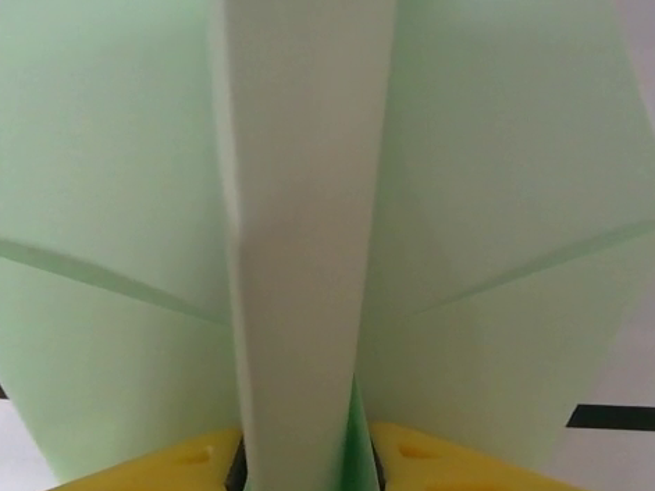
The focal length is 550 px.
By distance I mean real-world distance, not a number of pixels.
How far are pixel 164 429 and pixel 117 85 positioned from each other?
0.195 ft

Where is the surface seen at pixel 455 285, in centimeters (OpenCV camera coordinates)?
(2.1, 0.7, 9.1)

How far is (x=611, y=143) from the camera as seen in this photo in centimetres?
9.0

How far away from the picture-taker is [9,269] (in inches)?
3.63

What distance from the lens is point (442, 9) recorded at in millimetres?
89

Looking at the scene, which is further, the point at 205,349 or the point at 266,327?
the point at 205,349

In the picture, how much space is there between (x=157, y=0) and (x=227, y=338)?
58 millimetres

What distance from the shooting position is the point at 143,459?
0.247 feet

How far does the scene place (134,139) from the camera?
92 mm

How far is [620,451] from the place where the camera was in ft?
0.307

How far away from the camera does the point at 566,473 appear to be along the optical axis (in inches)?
3.70

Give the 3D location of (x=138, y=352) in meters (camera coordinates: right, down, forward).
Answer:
(-0.032, 0.018, 0.091)

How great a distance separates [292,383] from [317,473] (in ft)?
0.049

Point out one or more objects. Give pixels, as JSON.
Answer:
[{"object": "paper plane", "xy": [308, 162]}]

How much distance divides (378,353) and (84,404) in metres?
0.052

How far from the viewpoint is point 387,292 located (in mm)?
91

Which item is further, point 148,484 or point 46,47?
point 46,47
